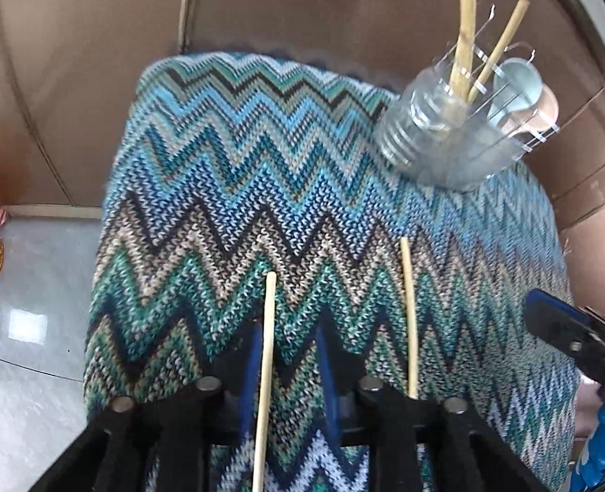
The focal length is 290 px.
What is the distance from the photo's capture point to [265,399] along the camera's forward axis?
0.436ft

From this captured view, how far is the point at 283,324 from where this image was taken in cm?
15.5

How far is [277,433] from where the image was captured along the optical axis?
0.130m

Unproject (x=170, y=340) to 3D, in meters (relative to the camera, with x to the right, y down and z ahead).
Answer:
(-0.067, 0.048, 0.129)

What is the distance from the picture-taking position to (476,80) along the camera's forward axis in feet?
0.473

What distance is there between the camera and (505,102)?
5.62 inches

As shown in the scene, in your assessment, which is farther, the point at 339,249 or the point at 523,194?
the point at 523,194

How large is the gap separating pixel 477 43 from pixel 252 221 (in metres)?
0.198

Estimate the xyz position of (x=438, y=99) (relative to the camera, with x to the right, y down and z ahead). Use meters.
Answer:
(0.098, -0.105, 0.168)

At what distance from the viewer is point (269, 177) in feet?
0.618

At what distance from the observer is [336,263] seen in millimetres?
181

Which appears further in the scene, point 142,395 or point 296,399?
point 296,399

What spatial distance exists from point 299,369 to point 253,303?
46 mm

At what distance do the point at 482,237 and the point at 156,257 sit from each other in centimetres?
28.5

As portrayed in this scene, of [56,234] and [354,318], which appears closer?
[354,318]

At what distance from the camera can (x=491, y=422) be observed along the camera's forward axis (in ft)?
0.572
